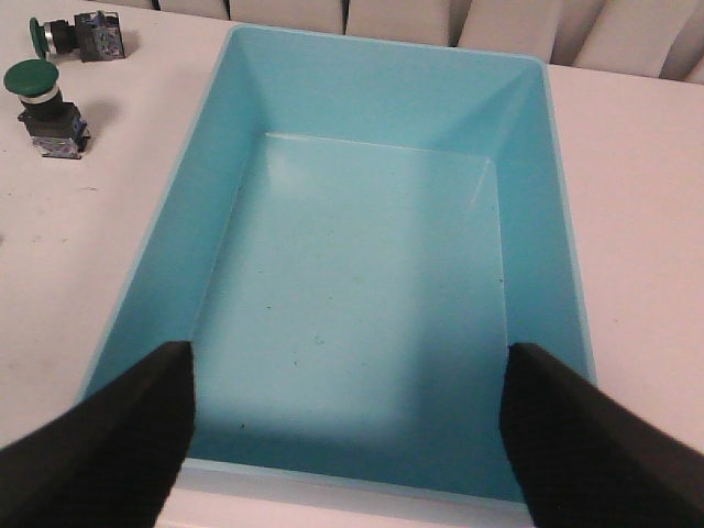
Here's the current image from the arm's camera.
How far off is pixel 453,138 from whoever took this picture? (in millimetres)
466mm.
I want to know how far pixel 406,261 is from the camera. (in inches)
16in.
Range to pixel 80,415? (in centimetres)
8cm.
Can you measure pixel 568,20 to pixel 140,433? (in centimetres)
58cm.
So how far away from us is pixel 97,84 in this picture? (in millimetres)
515mm.
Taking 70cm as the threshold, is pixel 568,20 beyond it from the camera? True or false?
False.
